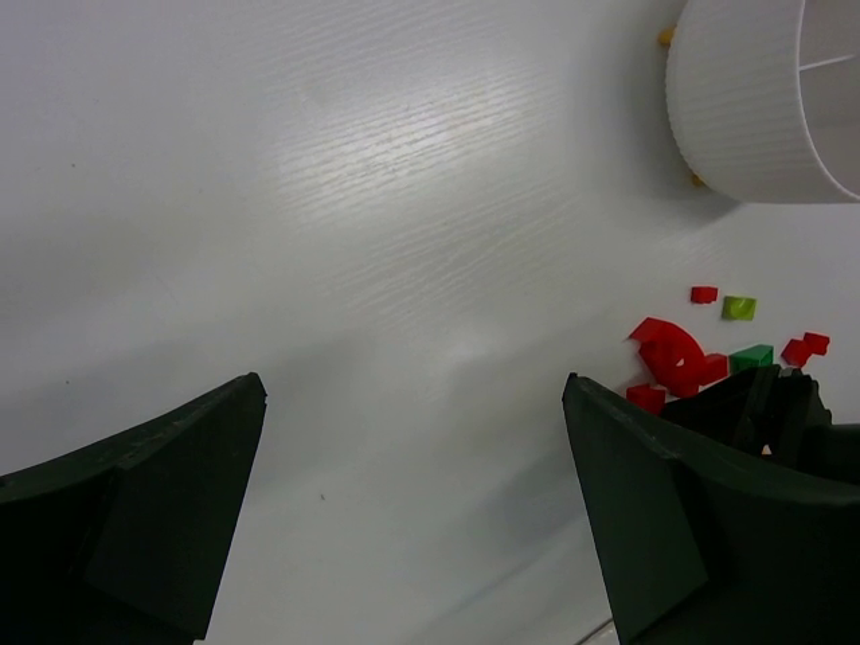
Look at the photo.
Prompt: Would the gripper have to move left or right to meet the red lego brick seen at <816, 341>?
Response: right

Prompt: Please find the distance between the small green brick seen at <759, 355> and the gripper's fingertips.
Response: 33.1 centimetres

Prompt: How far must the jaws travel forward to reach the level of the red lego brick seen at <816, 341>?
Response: 16.5 centimetres

